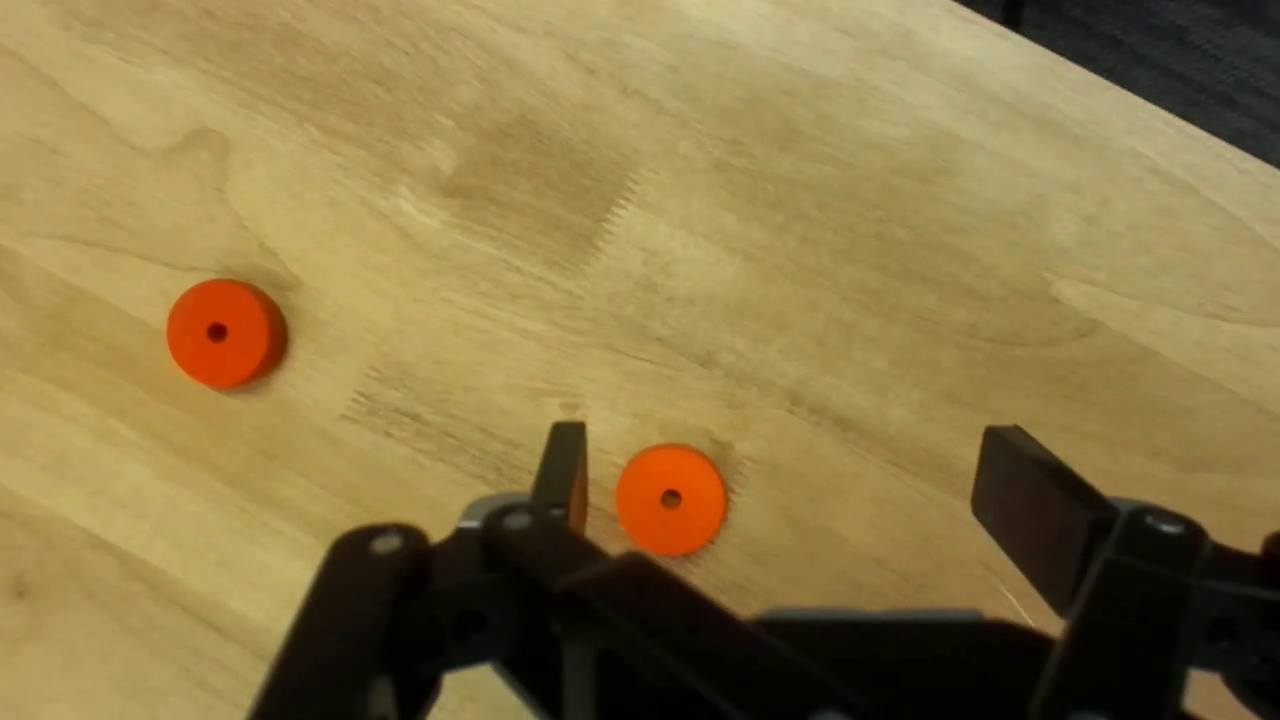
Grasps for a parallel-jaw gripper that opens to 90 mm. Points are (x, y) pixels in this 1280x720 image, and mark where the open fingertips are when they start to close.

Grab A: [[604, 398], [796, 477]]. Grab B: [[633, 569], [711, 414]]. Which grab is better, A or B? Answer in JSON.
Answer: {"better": "B", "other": "slips"}

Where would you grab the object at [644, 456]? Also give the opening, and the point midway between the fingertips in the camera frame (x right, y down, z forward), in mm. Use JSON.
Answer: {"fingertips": [[585, 496], [755, 488]], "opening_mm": 59, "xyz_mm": [9, 44, 252]}

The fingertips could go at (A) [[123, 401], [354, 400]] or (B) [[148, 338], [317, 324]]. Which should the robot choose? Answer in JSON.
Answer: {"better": "B", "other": "slips"}

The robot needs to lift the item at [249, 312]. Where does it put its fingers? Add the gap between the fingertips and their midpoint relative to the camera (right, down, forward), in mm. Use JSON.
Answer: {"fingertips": [[230, 250], [234, 413]], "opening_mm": 57, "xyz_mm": [-142, -11, 254]}

